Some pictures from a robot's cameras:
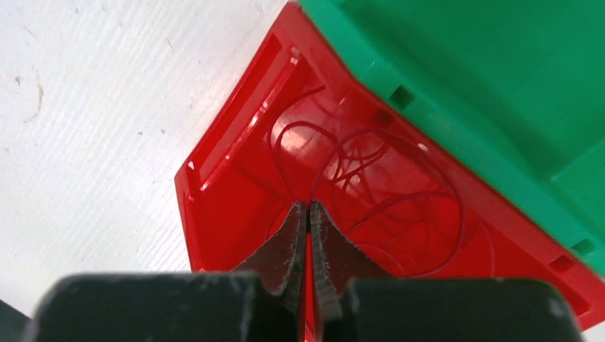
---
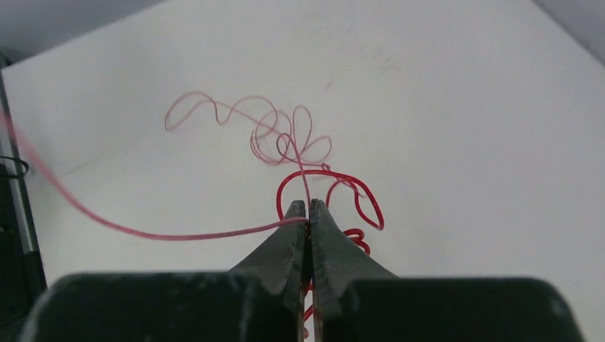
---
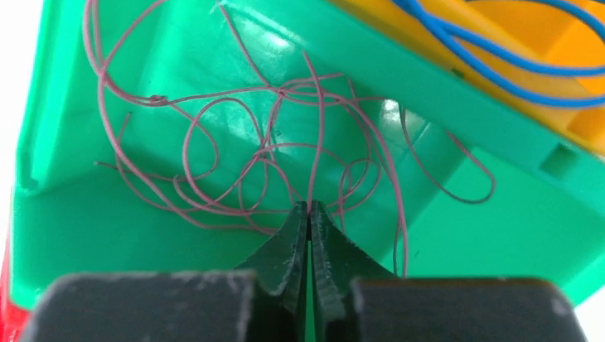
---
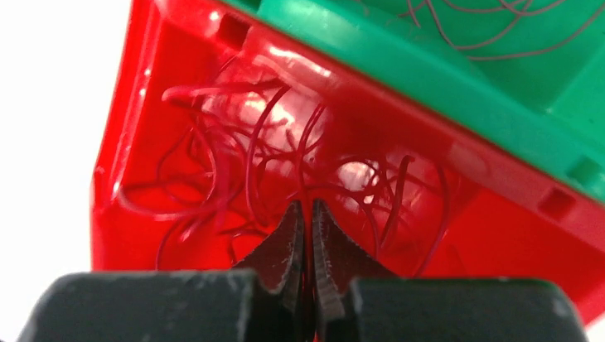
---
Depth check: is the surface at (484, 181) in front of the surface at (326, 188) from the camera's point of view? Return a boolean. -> true
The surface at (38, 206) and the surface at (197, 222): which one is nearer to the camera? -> the surface at (197, 222)
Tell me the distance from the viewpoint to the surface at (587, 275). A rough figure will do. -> 10 cm
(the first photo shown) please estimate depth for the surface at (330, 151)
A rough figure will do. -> 21 cm
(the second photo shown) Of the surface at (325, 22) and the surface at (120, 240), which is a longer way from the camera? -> the surface at (325, 22)
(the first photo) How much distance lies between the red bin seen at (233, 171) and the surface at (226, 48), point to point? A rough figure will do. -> 7 cm
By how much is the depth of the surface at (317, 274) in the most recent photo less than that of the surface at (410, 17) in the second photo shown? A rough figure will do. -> 41 cm
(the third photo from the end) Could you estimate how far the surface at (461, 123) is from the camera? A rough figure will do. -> 42 cm
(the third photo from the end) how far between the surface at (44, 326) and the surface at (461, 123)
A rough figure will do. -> 45 cm
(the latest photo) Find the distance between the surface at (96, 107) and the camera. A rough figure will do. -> 19 cm
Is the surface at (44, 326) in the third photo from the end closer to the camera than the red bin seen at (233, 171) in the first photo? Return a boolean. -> true
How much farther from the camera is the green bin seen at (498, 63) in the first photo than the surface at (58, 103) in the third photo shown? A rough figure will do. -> 5 cm
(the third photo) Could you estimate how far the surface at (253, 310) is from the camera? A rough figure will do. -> 4 cm
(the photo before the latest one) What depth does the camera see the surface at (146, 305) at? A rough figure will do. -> 3 cm
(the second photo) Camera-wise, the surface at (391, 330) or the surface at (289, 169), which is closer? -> the surface at (391, 330)
